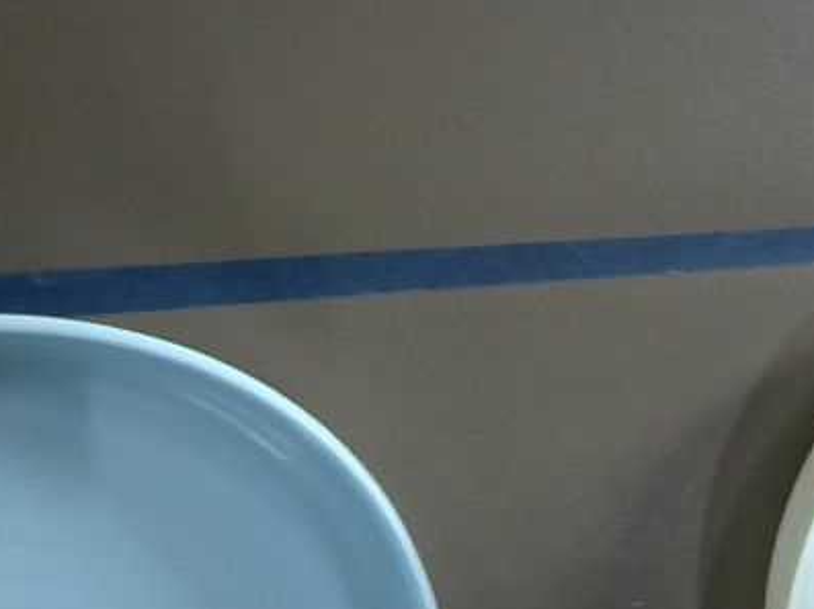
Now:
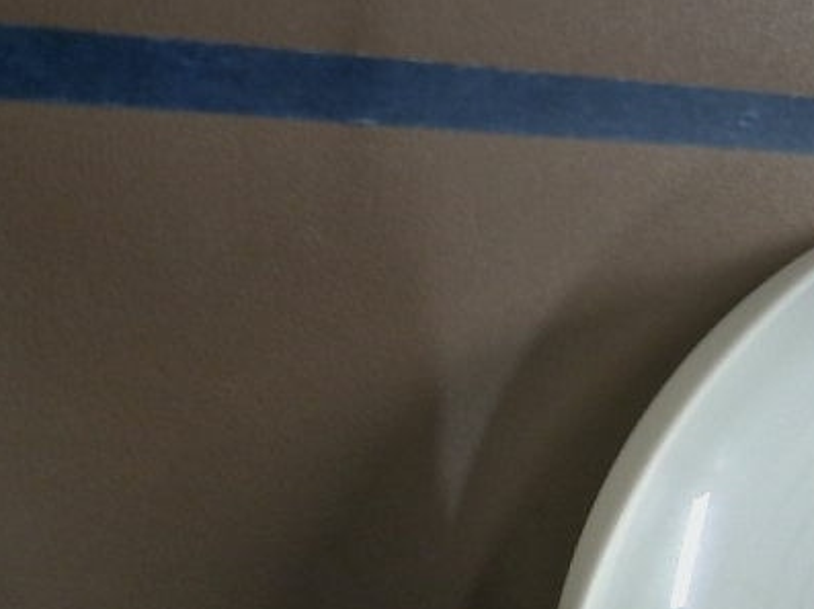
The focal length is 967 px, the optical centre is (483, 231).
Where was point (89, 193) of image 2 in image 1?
[516, 328]
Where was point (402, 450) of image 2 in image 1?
[687, 464]
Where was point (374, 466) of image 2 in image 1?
[671, 475]
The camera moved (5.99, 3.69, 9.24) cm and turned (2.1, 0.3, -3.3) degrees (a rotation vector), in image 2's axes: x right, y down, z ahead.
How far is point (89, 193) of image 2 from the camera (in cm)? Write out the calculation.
Same point in image 1: (516, 328)
Lens distortion: small
Without the rotation = (516, 328) rotated by (-2.1, -0.3, 3.3) degrees = (504, 366)
Parallax in x = 504 - 89 = 415 px
Pixels from centre = 504 - 483 = 21 px
Depth = (focal length * move right - pixels from centre * move ahead) / parallax = (967 * 5.99 - 21 * 9.24) / 415 = (5792.33 - 194.04) / 415 = 5598.29 / 415 = 13.5 cm
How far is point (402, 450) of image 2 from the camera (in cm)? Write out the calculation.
Same point in image 1: (687, 464)
Lens distortion: small
Without the rotation = (687, 464) rotated by (-2.1, -0.3, 3.3) degrees = (669, 513)
Parallax in x = 669 - 402 = 267 px
Pixels from centre = 669 - 483 = 186 px
Depth = (focal length * move right - pixels from centre * move ahead) / parallax = (967 * 5.99 - 186 * 9.24) / 267 = (5792.33 - 1718.64) / 267 = 4073.69 / 267 = 15.3 cm
